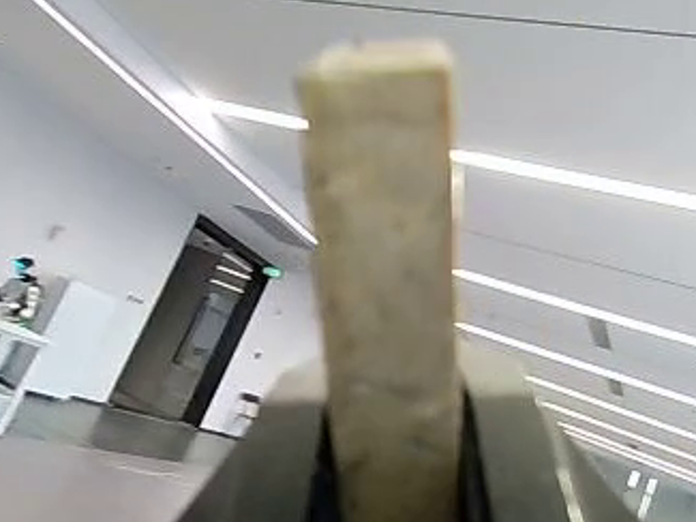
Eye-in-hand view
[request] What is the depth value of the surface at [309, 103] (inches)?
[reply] 2.6in
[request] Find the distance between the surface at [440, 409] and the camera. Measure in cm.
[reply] 6.7cm
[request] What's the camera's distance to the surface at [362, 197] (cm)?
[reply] 6.6cm
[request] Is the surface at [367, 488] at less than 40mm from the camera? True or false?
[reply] false
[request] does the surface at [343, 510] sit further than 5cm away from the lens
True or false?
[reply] true
